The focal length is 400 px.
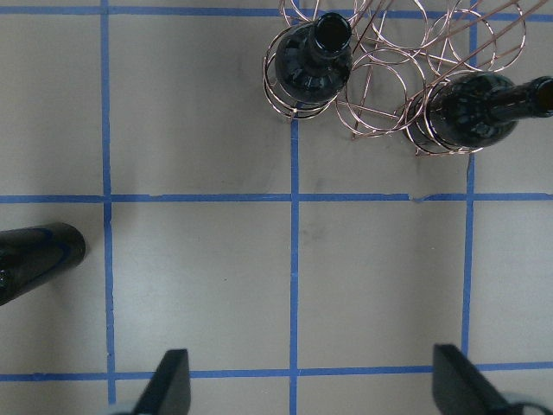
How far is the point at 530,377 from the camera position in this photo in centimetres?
56.1

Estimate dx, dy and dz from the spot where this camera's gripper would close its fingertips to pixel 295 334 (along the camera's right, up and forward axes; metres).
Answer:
(0.007, -0.115, 0.382)

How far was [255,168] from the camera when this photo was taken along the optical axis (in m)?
0.52

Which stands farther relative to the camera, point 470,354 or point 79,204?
point 470,354

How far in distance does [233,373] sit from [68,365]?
8.66 inches

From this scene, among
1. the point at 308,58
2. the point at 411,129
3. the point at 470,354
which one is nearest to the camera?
the point at 308,58

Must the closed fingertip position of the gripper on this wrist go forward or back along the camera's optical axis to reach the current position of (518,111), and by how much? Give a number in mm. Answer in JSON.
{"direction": "forward", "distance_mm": 146}

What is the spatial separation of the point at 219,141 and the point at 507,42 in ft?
1.33

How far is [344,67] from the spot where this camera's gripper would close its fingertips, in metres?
0.27

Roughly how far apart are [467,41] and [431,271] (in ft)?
1.02

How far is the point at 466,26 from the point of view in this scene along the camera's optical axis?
1.407ft

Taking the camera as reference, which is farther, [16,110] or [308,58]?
[16,110]

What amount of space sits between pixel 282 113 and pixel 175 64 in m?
0.15

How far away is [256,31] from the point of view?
51.3cm

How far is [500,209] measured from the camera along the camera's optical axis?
0.54m

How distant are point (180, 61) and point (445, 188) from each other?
0.39m

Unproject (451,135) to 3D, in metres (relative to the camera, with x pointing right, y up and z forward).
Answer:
(0.163, 0.067, 0.384)

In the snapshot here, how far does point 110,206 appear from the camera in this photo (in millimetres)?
520

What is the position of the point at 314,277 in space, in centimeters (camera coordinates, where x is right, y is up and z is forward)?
(4.4, -9.8, 53.7)

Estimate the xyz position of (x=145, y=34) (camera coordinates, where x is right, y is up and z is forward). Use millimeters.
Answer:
(-173, 217, 507)

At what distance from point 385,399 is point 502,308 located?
8.10 inches

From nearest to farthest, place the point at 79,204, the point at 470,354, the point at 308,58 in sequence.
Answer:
the point at 308,58
the point at 79,204
the point at 470,354

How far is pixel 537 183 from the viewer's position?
54.3 centimetres

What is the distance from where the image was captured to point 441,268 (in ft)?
1.79

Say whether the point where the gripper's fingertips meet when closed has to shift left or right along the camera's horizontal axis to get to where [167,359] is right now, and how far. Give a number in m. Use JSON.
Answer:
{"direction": "left", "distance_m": 0.050}

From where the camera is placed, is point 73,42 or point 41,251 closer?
point 41,251

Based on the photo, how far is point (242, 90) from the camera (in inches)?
20.35
